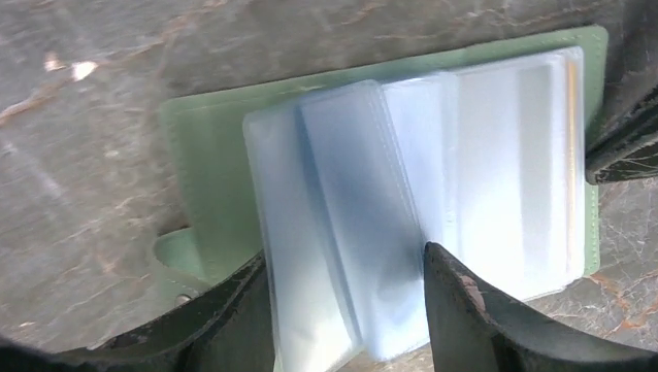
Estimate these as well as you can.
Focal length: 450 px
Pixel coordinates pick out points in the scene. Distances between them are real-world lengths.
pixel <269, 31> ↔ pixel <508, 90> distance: 8.2 centimeters
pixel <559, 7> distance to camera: 16.0 centimeters
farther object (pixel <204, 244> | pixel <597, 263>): Pixel <597, 263>
